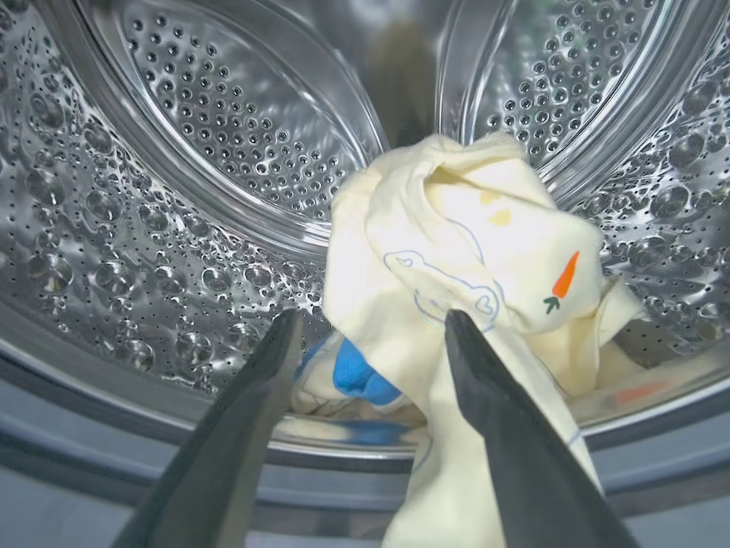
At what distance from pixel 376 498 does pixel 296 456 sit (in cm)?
4.2

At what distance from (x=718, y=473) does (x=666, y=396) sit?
0.031 meters

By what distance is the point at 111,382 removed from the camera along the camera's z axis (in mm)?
157

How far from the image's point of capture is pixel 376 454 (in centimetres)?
17.8

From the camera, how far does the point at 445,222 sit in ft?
0.527

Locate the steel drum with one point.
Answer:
(223,122)

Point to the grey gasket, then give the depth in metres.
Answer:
(725, 465), 0.117 metres

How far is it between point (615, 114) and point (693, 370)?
0.263 metres

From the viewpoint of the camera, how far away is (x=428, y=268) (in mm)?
161

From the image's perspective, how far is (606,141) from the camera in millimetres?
320

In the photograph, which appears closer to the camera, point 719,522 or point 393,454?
point 719,522

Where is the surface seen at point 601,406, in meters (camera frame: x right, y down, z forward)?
(0.103, 0.058, 0.159)

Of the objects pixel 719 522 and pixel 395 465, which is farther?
pixel 395 465

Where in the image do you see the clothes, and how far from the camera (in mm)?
(466, 228), 160 mm

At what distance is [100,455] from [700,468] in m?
0.212

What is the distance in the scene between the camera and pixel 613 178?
316 mm

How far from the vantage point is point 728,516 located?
0.356 feet

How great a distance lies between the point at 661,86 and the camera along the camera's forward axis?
0.287 meters

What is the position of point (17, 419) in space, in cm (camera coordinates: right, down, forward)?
(-11.7, 4.9, 12.4)

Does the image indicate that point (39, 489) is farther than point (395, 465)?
No
